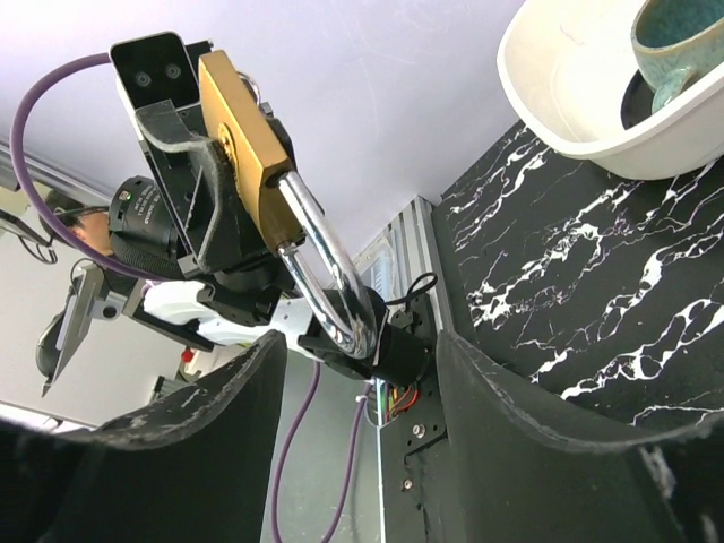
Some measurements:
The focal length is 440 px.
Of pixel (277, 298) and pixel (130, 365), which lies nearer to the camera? pixel (277, 298)
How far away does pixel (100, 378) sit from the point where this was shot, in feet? 6.8 ft
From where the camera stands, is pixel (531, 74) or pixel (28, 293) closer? pixel (531, 74)
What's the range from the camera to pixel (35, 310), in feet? 6.6 ft
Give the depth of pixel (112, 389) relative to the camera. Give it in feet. 6.8 ft
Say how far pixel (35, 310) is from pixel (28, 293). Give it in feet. 0.3 ft
